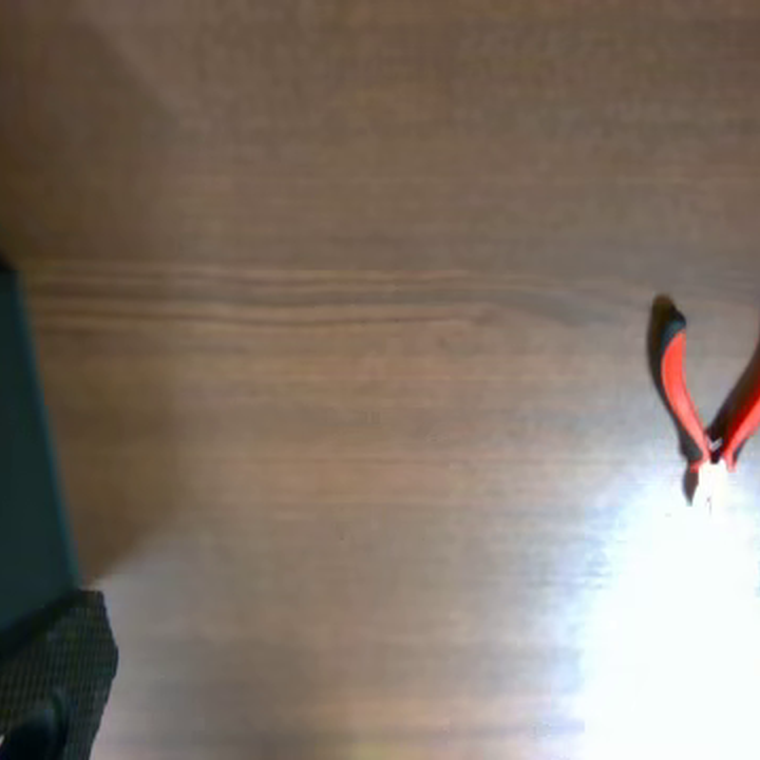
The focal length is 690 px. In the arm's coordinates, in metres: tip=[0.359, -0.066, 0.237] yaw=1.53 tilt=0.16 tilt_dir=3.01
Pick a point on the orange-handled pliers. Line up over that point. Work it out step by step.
Orange-handled pliers: at (714, 454)
Spot straight below the gripper: (439, 312)
Offset right in the image: about 0.141 m
Offset up in the image: about -0.073 m
Image right, in the arm's axes = (cos(yaw), sin(yaw)) = (cos(1.53), sin(1.53)) = (0.041, 0.999)
Image up, in the arm's axes = (-sin(yaw), cos(yaw)) = (-0.999, 0.041)
Move = offset right * image right + offset up * image up = 0.141 * (0.041, 0.999) + (-0.073) * (-0.999, 0.041) = (0.079, 0.138) m
Target = tip + move = (0.359, -0.066) + (0.079, 0.138) = (0.438, 0.072) m
Distance to move = sqrt(0.079^2 + 0.138^2) = 0.159 m
Lined up to begin with (within 0.02 m)? 0.159 >= 0.02, so no
